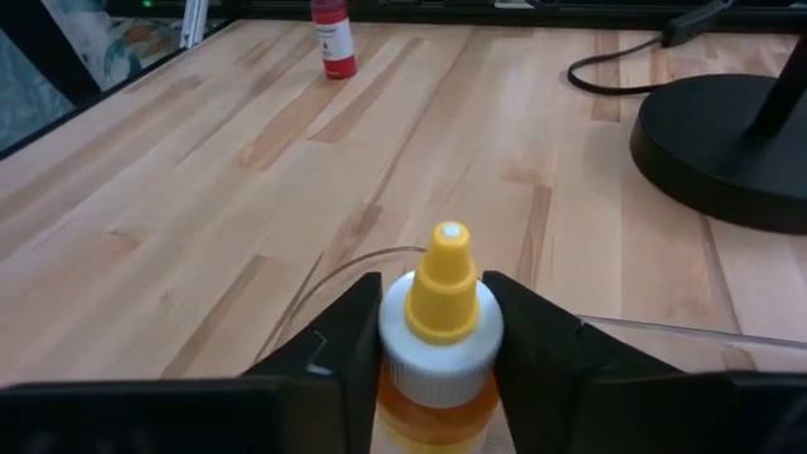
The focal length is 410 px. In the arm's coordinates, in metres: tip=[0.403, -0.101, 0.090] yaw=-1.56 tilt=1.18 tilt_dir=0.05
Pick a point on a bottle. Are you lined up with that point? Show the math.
Bottle: pixel (441, 325)
Where the gripper would land if lowered vertically: (452, 436)
Offset right in the picture ≈ 0.000 m
Offset up in the picture ≈ -0.021 m (measured parallel to the ground, though from here the point appears above the landing spot)
Picture right, in the arm's axes = (cos(yaw), sin(yaw)) = (cos(-1.56), sin(-1.56)) = (0.011, -1.000)
Picture up, in the arm's axes = (-sin(yaw), cos(yaw)) = (1.000, 0.011)
Move = offset right × picture right + offset up × picture up = 0.000 × (0.011, -1.000) + (-0.021) × (1.000, 0.011) = (-0.021, 0.000) m
New position = tip + move = (0.403, -0.101) + (-0.021, 0.000) = (0.382, -0.101) m
Length of the move = √((-0.021)² + 0.000²) = 0.021 m
Lined up (within 0.02 m)? 0.021 ≥ 0.02, so no
